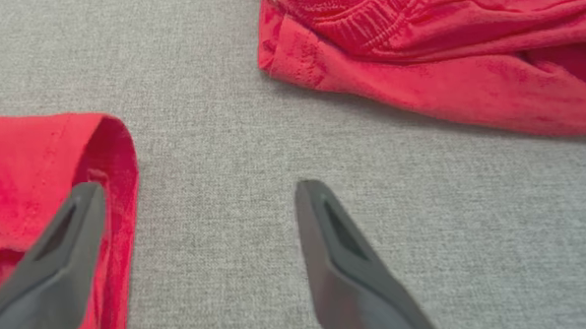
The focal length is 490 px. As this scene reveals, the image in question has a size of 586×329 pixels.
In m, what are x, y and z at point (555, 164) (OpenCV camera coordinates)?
(0.099, 0.000, 0.211)

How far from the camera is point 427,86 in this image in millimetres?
211

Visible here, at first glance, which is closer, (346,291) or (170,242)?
(346,291)

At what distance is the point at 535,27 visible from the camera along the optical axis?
8.24 inches

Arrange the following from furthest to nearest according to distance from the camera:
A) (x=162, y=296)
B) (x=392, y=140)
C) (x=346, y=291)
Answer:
(x=392, y=140) > (x=162, y=296) > (x=346, y=291)

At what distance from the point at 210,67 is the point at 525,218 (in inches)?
5.67

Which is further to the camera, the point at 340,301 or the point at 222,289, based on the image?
the point at 222,289

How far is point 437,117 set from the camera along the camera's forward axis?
0.21m

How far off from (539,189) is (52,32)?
243 millimetres

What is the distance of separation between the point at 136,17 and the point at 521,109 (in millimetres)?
192

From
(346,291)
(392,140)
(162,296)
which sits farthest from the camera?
(392,140)

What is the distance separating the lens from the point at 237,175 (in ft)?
0.63

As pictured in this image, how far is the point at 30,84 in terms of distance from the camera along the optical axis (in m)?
0.22

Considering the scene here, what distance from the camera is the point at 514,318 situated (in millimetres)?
170

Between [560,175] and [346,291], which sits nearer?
[346,291]

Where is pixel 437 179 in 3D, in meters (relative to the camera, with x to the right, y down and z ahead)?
(0.053, 0.006, 0.201)

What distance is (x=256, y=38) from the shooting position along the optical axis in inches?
9.90

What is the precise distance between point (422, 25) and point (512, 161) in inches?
2.54

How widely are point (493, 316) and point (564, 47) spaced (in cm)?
11.1

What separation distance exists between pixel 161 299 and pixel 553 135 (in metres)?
0.17

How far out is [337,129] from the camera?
0.21m

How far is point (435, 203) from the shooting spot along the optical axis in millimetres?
194

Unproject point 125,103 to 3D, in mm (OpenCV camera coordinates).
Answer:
(-77, -28, 215)
